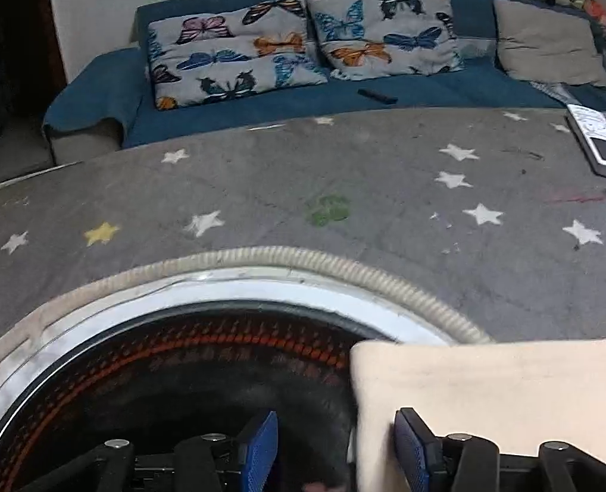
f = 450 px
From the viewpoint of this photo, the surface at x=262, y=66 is 152 cm away.
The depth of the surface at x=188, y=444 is 9 cm.
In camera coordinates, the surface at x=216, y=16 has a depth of 155 cm.
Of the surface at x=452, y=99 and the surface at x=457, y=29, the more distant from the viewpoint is the surface at x=457, y=29.
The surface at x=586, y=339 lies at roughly 19 cm from the camera.
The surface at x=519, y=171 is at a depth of 32 cm.
